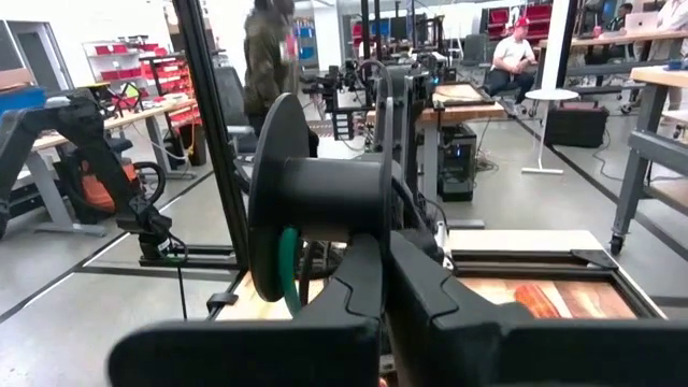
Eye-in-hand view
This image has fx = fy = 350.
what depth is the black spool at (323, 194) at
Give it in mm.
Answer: Roughly 114mm
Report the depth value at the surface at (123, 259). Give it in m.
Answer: Roughly 2.393m
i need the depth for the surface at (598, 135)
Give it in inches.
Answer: Roughly 135.1in
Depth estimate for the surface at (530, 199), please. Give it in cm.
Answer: Roughly 261.6cm
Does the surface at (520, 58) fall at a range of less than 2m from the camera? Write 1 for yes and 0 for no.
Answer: 0
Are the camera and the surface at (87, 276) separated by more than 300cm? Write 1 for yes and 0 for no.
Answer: 0
